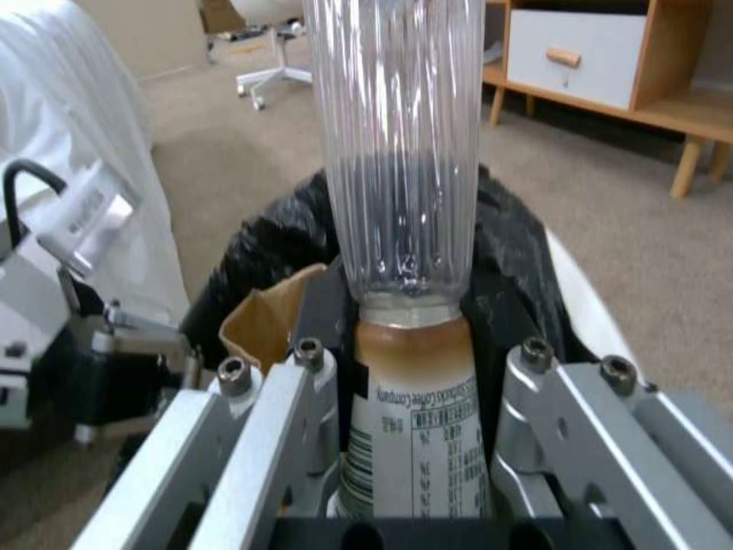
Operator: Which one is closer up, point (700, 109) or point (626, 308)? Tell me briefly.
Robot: Looks like point (626, 308).
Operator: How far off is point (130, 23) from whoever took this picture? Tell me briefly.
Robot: Depth: 2867 millimeters.
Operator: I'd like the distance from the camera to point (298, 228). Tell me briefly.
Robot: About 197 millimeters.
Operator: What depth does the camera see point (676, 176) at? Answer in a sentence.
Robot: That's 1029 millimeters.
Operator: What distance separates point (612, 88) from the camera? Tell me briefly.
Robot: Looks like 1095 millimeters.
